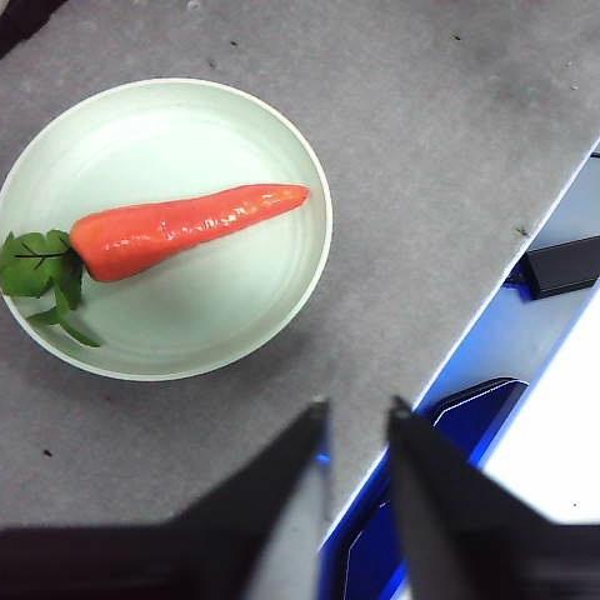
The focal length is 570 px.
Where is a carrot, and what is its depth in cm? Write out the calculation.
Position in the image: (120, 240)
Opposite edges: (78, 254), (307, 188)
Size in pixels = √((307 − 78)² + (254 − 188)²) = 238 px
Physical size ≈ 13.9 cm
Depth = focal length × physical size / size in pixels = 570 × 13.9 / 238 = 33.3 cm
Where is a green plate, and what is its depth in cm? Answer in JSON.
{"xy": [154, 140], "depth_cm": 37.7}
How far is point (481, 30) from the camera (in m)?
0.426
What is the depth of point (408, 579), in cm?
11.3
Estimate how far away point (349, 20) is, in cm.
42.3
